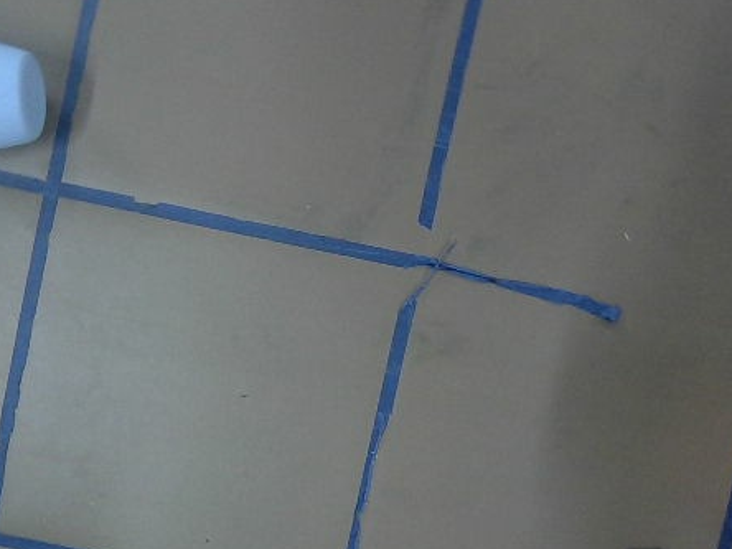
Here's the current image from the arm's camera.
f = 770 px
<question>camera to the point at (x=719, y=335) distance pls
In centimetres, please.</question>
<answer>50.6cm.</answer>
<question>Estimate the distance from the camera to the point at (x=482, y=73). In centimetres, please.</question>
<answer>49.3cm.</answer>
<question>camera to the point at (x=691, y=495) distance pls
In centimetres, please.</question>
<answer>51.1cm.</answer>
